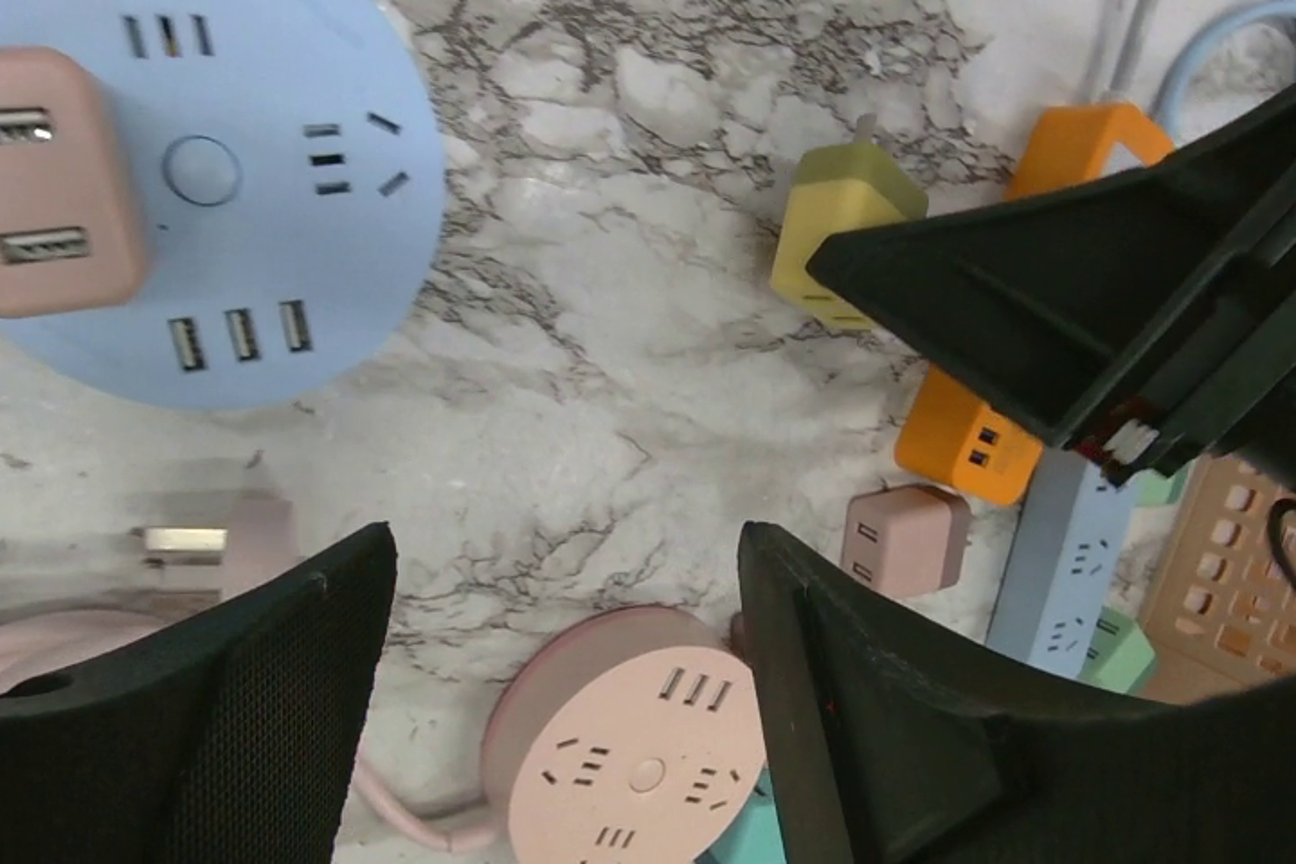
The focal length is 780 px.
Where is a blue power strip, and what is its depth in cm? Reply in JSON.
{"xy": [1077, 512], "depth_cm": 35.7}
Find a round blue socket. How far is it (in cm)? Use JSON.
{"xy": [270, 112], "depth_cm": 17.1}
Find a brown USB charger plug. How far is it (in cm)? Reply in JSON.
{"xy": [0, 107], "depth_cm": 11.7}
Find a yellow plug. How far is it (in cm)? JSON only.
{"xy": [854, 193], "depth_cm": 22.1}
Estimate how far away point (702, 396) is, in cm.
28.0
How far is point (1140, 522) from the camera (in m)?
0.438
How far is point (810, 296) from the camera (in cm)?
23.7
